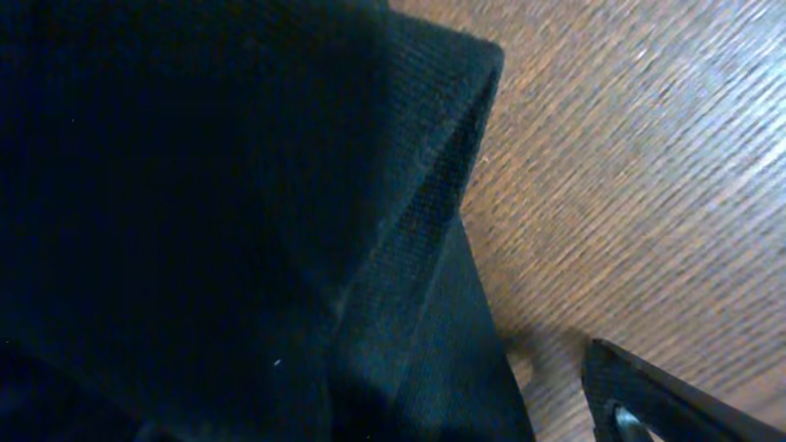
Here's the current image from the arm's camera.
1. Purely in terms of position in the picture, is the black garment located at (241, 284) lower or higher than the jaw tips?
Higher.
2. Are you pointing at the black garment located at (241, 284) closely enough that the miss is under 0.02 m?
No.
